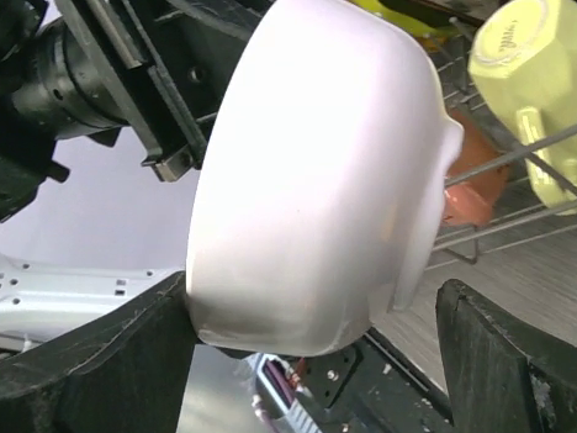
I need to move sideways to line up with the white bowl at (337, 137), and the move is 0.5 cm to the right.
I need to move sideways to line up with the pale-yellow mug at (554, 73), and the move is 12.8 cm to the right.
The distance between the lens and the white bowl at (337, 137) is 11.9 cm.
